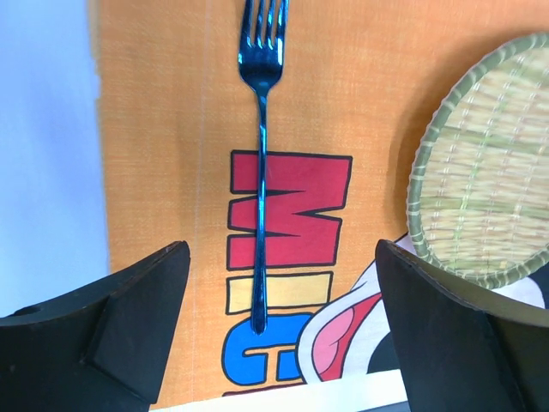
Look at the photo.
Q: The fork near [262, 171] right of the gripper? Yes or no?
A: no
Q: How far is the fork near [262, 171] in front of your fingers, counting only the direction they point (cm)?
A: 5.8 cm or so.
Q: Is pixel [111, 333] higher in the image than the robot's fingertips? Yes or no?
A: No.
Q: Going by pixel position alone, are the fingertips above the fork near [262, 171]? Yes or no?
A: No.
